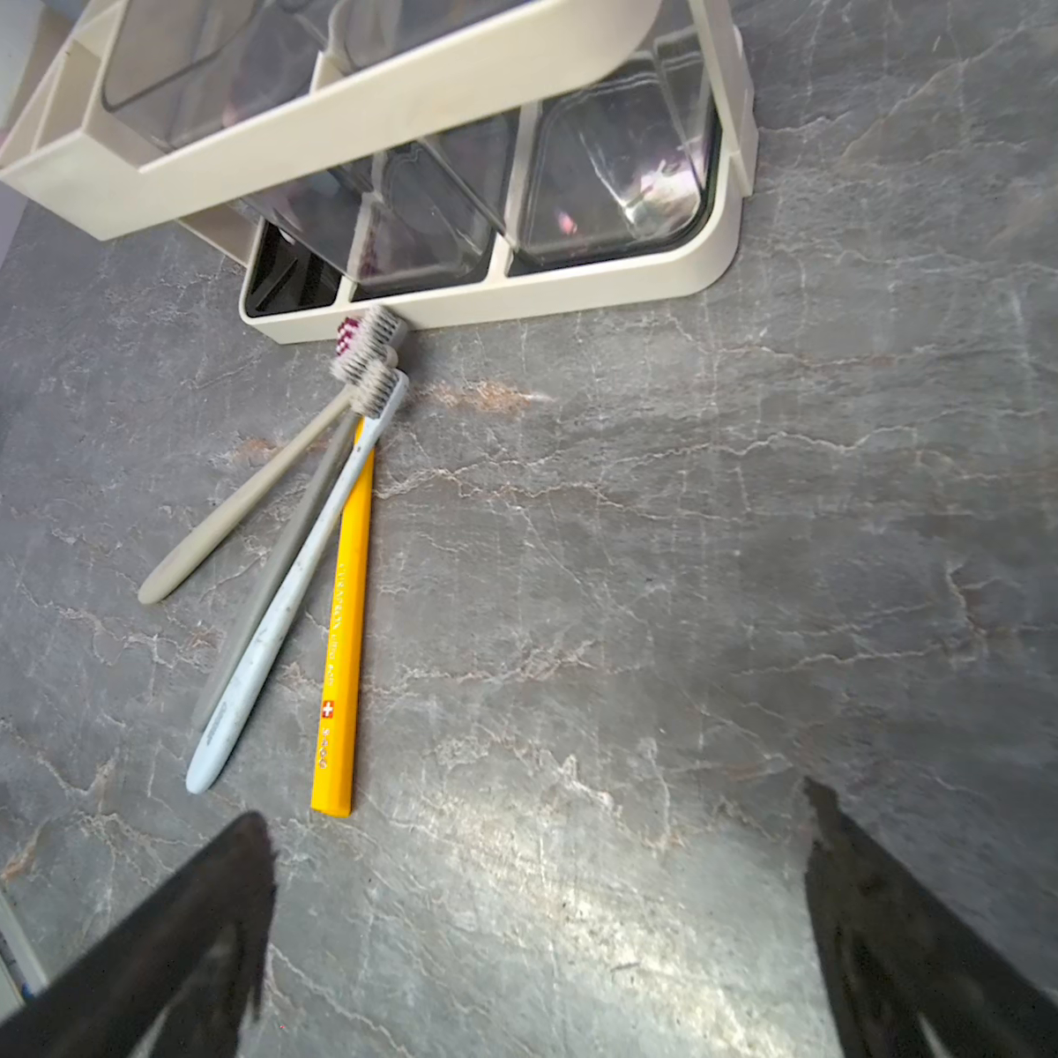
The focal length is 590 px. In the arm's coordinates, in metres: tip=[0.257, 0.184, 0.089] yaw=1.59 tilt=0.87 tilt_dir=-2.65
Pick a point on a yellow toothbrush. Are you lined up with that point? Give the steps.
Yellow toothbrush: pixel (339, 699)
Where the gripper would land if lowered vertically: (675, 792)
Gap right in the image ≈ -0.120 m
Gap up in the image ≈ 0.021 m
Image right, in the arm's axes = (cos(yaw), sin(yaw)) = (cos(1.59), sin(1.59)) = (-0.019, 1.000)
Image up, in the arm's axes = (-sin(yaw), cos(yaw)) = (-1.000, -0.019)
Move = gap right × image right + gap up × image up = -0.120 × (-0.019, 1.000) + 0.021 × (-1.000, -0.019) = (-0.019, -0.120) m
Goal = tip + move = (0.257, 0.184) + (-0.019, -0.120) = (0.238, 0.064) m
Distance to move = √((-0.019)² + (-0.120)²) = 0.121 m
Lined up (within 0.02 m)? 0.121 ≥ 0.02, so no
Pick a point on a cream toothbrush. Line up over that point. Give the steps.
Cream toothbrush: pixel (386, 383)
Where the gripper would land if lowered vertically: (675, 792)
Gap right in the image ≈ -0.097 m
Gap up in the image ≈ 0.128 m
Image right, in the arm's axes = (cos(yaw), sin(yaw)) = (cos(1.59), sin(1.59)) = (-0.019, 1.000)
Image up, in the arm's axes = (-sin(yaw), cos(yaw)) = (-1.000, -0.019)
Move = gap right × image right + gap up × image up = -0.097 × (-0.019, 1.000) + 0.128 × (-1.000, -0.019) = (-0.126, -0.099) m
Goal = tip + move = (0.257, 0.184) + (-0.126, -0.099) = (0.131, 0.085) m
Distance to move = √((-0.126)² + (-0.099)²) = 0.160 m
Lined up already (within 0.02 m)? 0.160 ≥ 0.02, so no
